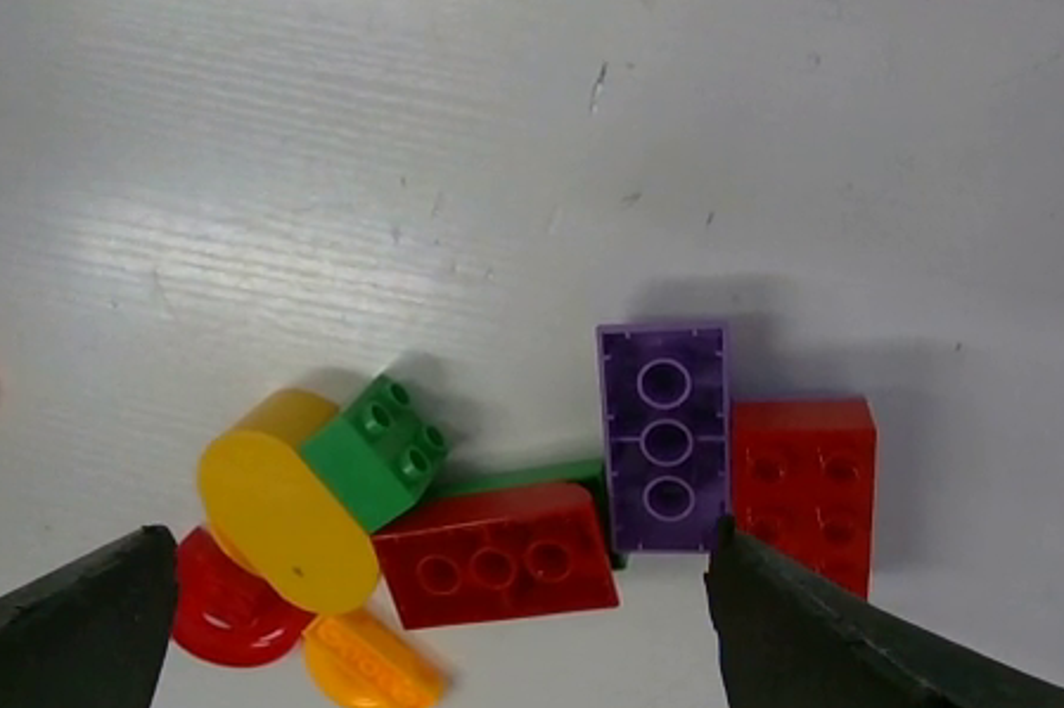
Input: Planning a pinch grasp on the green brick at pixel (375, 453): how wide is it? A rough figure will do.
Output: About 34 mm, judging by the image.
Input: How far is it from the purple brick at pixel (667, 403) over to the green brick at pixel (375, 453)? A rough figure will do.
Output: I'd say 77 mm.
